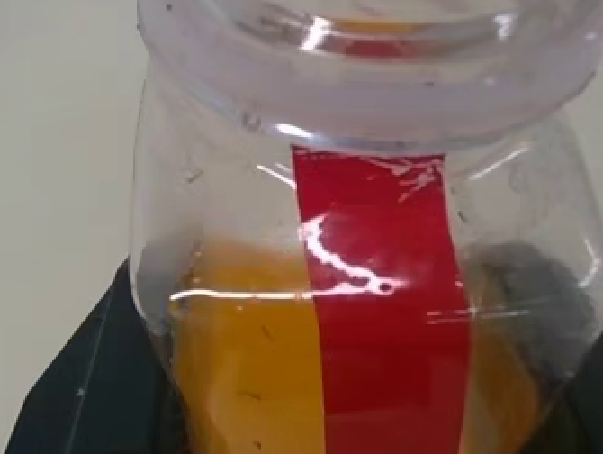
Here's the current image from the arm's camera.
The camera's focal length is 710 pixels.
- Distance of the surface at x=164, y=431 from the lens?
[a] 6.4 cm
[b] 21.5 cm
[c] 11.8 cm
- [a]
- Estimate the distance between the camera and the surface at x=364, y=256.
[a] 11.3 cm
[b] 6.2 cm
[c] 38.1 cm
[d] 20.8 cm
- [b]
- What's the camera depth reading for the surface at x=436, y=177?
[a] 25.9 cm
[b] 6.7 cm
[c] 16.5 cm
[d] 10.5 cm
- [b]
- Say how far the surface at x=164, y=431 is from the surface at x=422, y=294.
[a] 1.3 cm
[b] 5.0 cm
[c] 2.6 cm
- [c]
